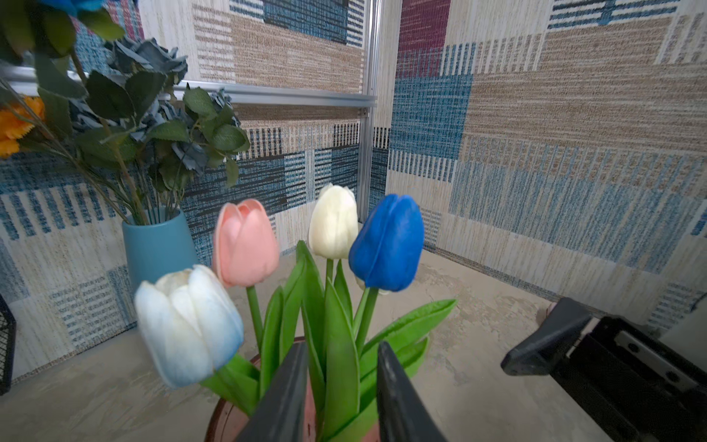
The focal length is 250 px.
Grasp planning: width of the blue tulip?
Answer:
Just about 30 mm.
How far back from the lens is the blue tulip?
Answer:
I'd estimate 112 mm.
